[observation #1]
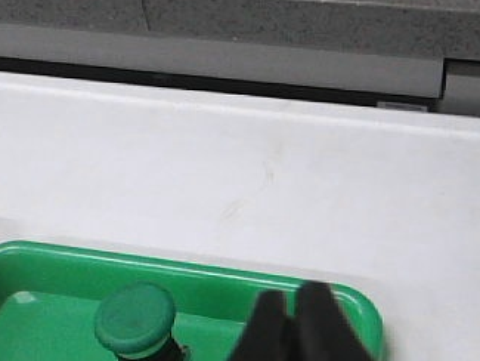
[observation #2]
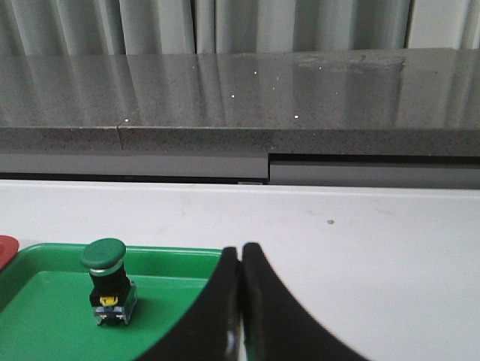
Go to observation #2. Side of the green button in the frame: left.
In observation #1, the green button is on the left.
